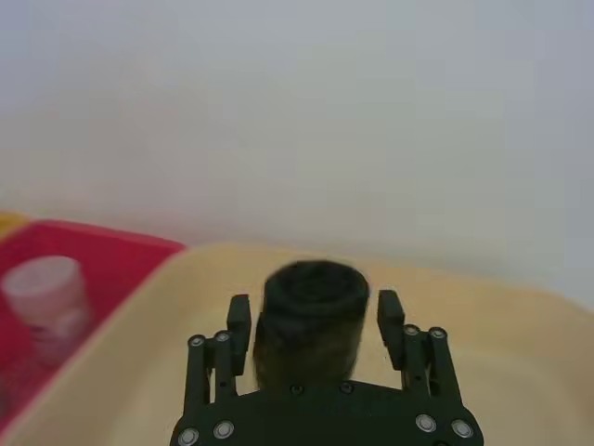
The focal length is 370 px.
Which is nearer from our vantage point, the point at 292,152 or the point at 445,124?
the point at 445,124

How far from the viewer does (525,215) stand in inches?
13.32

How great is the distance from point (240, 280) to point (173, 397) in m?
0.12

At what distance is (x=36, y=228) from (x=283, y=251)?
0.849 ft

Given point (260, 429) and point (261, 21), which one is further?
point (261, 21)

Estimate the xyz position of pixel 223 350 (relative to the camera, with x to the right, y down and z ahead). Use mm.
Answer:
(-28, 49, 140)

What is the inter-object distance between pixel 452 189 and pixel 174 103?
0.28 m

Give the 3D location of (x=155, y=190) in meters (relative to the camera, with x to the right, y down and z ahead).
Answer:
(-0.163, -0.037, 0.419)

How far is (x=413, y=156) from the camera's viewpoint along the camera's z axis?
33.6 centimetres

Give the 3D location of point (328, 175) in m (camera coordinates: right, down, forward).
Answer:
(0.030, -0.047, 0.364)

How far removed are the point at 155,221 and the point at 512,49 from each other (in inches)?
15.63

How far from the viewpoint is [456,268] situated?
37.8 cm

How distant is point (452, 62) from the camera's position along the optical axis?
295 mm

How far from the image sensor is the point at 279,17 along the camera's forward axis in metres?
0.31

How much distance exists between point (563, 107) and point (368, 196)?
0.17 meters

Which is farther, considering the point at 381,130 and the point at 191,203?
the point at 191,203

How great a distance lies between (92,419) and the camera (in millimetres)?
240

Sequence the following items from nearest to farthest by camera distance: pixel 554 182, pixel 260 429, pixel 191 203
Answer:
pixel 260 429 → pixel 554 182 → pixel 191 203

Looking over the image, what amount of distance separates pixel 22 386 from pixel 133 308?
0.12 metres

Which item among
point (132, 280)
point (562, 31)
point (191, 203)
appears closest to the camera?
point (562, 31)

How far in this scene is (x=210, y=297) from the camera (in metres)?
0.36

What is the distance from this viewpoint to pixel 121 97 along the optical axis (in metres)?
0.38

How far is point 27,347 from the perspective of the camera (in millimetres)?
320
